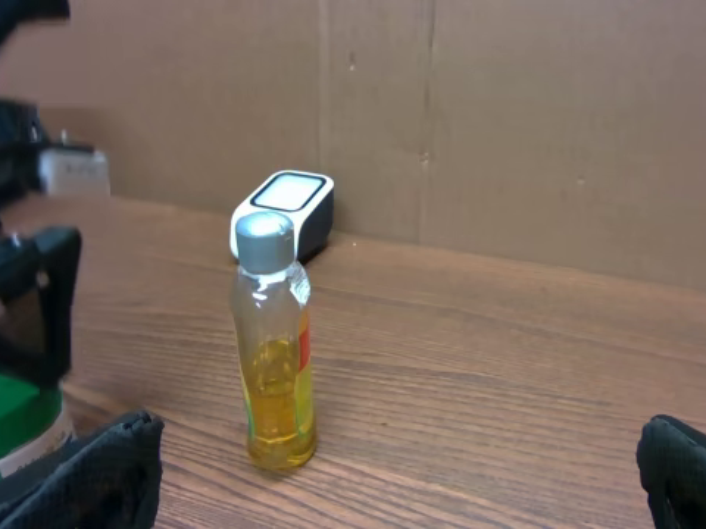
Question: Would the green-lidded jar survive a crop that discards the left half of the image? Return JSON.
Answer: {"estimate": "no"}

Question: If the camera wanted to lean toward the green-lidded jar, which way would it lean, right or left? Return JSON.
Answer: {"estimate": "left"}

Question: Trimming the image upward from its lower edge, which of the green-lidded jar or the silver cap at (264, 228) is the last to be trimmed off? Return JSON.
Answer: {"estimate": "the silver cap"}

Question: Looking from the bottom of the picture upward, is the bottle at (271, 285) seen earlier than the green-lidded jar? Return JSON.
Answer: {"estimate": "no"}

